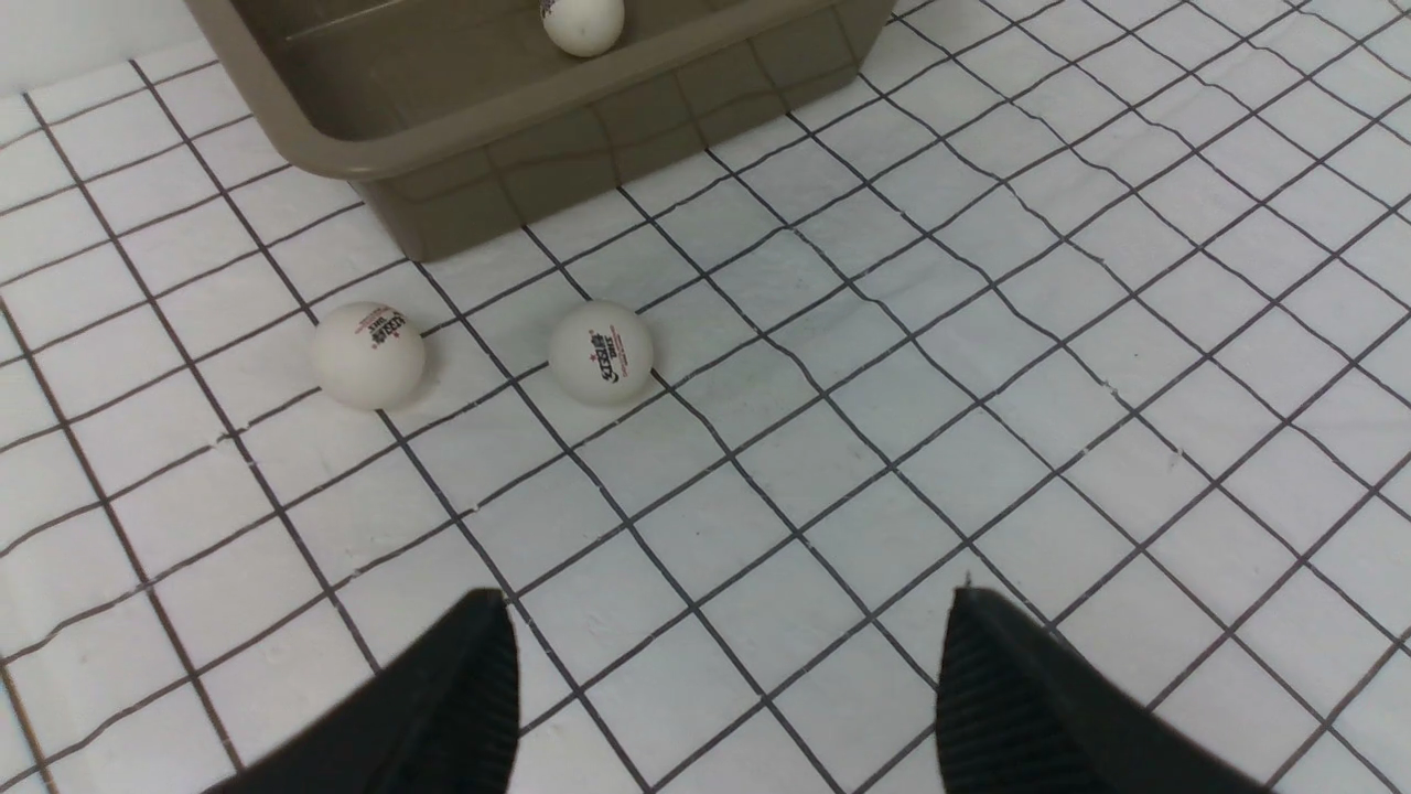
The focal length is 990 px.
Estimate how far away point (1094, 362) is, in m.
0.417
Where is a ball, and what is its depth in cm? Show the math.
Position in the image: (600, 345)
Endpoints: (601, 301), (601, 406)
Apparent size = 406 − 301 = 105 px
True size ≈ 3.9 cm
Distance from the camera = focal length × true size / apparent size = 990 × 3.9 / 105 = 36.8 cm
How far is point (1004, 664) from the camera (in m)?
0.098
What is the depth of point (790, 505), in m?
0.372
